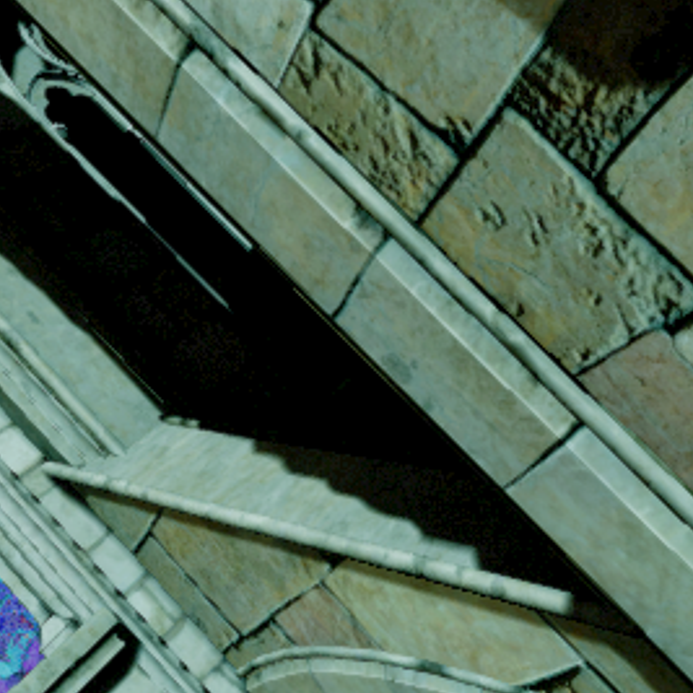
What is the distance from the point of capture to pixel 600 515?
9.00 ft

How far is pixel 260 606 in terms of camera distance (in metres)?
4.96

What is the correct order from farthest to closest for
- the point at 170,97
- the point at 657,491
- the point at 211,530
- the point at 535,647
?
the point at 211,530
the point at 535,647
the point at 170,97
the point at 657,491

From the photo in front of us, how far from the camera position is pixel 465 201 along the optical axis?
8.21ft

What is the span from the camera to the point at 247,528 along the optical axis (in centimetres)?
440

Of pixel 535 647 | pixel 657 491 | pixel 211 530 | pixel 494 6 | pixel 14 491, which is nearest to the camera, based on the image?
pixel 494 6

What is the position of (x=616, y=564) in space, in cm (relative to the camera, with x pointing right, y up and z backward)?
(91, -71, -282)

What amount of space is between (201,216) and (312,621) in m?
8.99

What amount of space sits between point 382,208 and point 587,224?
0.68 m

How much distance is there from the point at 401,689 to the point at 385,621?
425 mm

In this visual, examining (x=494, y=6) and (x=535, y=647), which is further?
(x=535, y=647)

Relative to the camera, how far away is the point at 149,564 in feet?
18.6

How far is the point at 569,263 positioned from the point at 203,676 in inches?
168

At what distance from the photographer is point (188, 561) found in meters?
5.27

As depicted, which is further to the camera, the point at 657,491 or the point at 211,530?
the point at 211,530

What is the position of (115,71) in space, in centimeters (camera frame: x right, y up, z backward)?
(-86, 105, -308)

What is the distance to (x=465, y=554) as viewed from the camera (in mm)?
3654

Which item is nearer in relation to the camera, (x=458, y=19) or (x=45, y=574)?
(x=458, y=19)

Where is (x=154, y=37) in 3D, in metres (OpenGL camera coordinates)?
(-0.67, 1.10, -2.86)

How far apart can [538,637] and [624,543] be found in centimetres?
93

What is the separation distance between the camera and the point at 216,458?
203 inches

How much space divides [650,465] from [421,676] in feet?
7.06

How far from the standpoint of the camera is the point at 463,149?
241 cm
